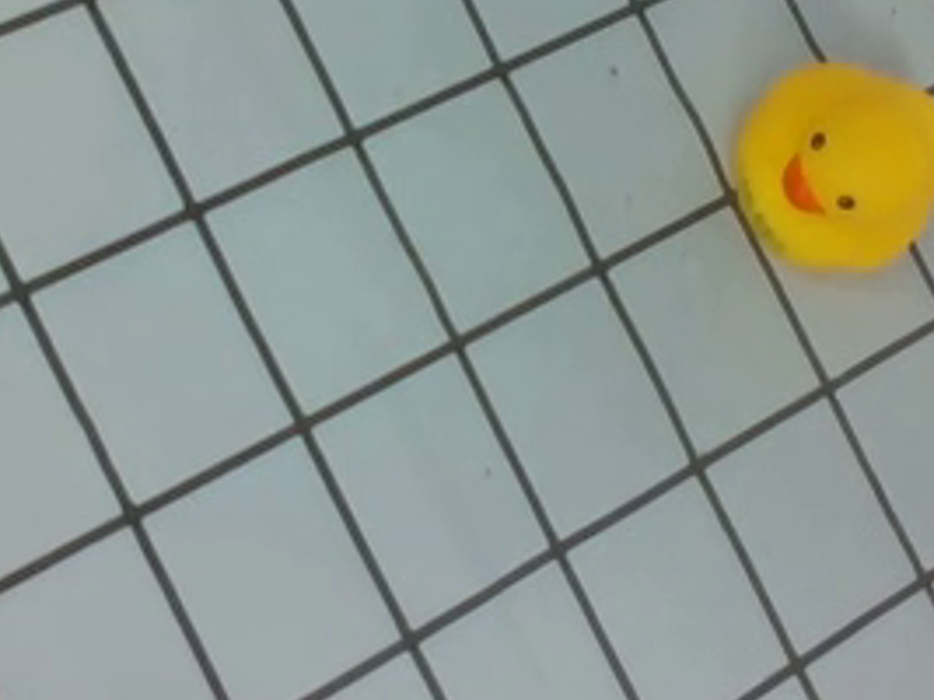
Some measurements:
What width must the gripper clear to close on the duck?
~46 millimetres
